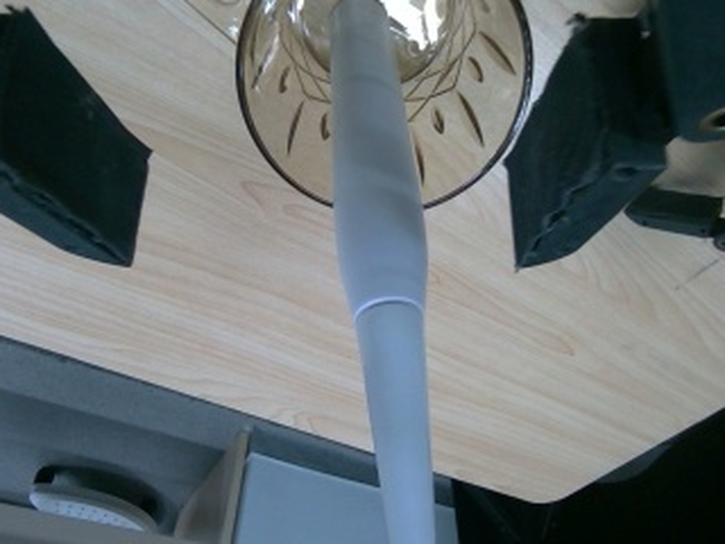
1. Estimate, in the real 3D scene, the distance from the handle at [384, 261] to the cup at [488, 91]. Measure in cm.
8.0
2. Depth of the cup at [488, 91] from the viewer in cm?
15.7
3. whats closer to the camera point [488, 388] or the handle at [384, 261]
handle at [384, 261]
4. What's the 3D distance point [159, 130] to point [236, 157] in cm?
3.8
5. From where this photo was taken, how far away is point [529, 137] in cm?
8.5
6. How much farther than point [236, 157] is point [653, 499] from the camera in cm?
104.2
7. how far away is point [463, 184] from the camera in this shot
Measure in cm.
14.7
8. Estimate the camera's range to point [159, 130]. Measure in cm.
24.0
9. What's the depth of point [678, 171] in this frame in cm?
25.7
